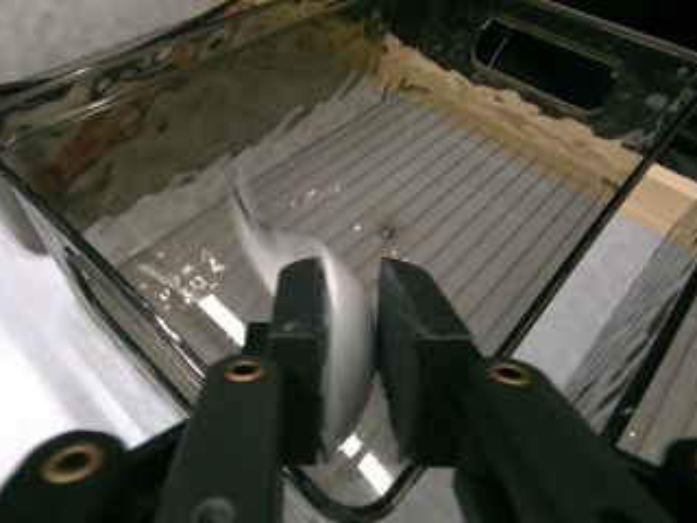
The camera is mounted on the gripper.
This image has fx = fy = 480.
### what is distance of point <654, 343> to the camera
about 9.9 cm

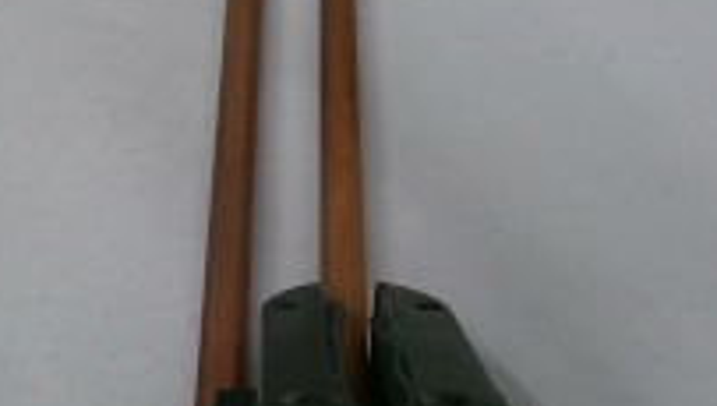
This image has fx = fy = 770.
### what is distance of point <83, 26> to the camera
about 13.5 cm

